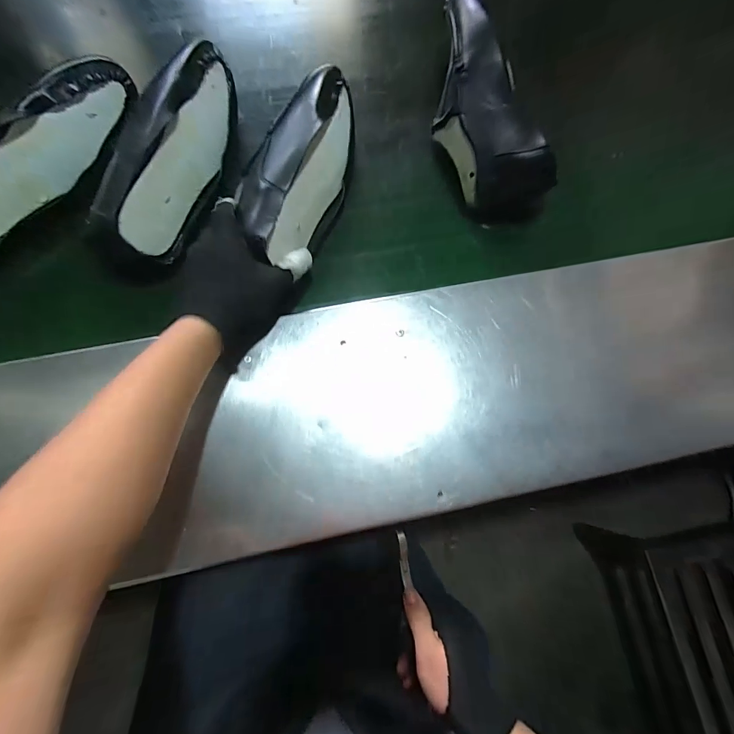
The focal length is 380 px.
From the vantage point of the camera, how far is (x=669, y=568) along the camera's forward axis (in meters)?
0.795

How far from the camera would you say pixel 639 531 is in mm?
1029

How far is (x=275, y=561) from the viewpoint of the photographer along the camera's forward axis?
41.3 centimetres

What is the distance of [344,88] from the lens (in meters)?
0.444

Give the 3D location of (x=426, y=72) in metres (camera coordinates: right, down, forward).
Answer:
(0.082, -0.403, 0.520)

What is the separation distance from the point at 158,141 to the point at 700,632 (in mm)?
1236

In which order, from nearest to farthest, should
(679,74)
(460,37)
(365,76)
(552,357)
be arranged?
(552,357), (460,37), (365,76), (679,74)

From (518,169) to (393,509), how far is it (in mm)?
384

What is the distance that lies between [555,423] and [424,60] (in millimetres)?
513

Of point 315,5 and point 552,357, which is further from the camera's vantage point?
point 315,5

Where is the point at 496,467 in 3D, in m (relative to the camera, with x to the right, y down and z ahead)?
(0.126, 0.099, 0.375)

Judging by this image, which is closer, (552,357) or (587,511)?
(552,357)

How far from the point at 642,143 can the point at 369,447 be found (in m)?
1.262

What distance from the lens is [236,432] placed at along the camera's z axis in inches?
14.33

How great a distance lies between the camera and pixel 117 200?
0.374 metres

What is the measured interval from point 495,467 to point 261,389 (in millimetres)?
241

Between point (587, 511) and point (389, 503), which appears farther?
point (587, 511)

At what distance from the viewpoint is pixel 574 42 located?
1150 millimetres

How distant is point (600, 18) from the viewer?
1.087m

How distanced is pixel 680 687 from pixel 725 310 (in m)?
1.002

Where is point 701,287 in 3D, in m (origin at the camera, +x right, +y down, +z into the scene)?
(0.376, -0.089, 0.425)

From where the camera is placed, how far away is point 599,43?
1112 mm

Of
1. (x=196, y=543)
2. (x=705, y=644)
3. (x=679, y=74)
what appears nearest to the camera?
(x=196, y=543)
